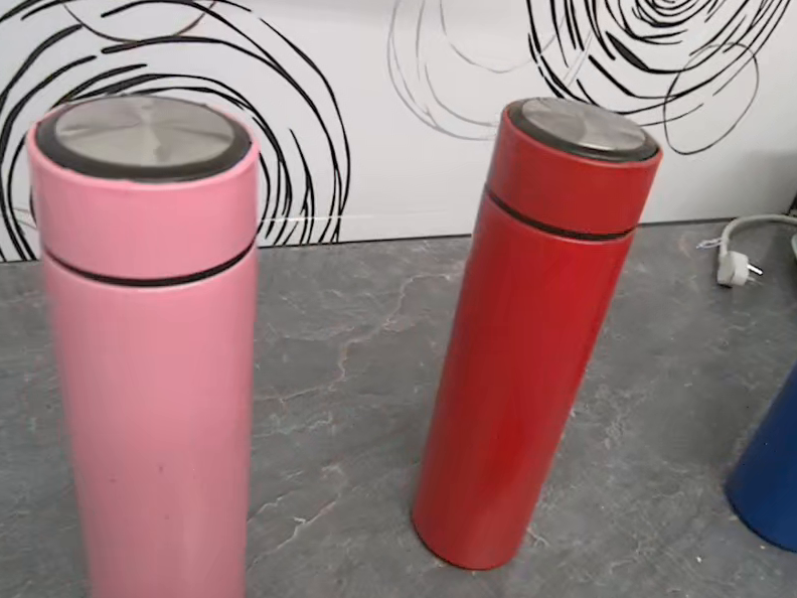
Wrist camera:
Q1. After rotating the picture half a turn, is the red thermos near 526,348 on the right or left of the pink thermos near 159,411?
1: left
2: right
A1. 1

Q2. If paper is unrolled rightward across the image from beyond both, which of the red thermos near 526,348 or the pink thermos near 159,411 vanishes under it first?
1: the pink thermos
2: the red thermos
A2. 1

